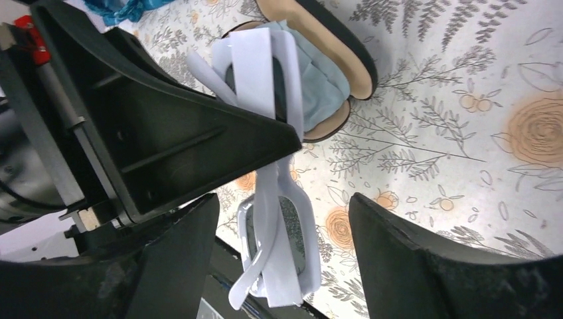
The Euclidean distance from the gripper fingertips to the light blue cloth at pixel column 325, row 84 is 5.5 in.
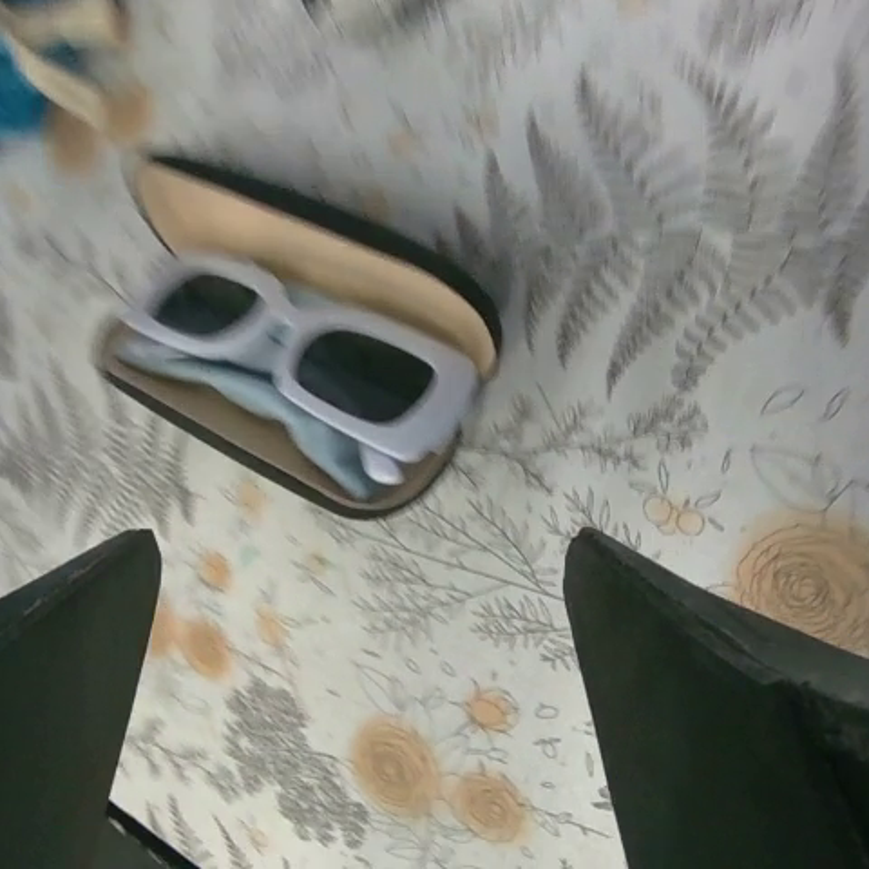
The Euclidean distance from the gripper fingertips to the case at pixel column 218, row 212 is 7.1 in.
